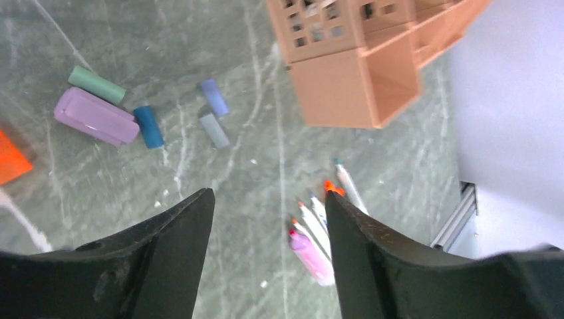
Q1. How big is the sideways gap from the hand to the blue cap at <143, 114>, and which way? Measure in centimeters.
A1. 9.1 cm left

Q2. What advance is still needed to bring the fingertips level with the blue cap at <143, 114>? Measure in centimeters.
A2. ~7.1 cm

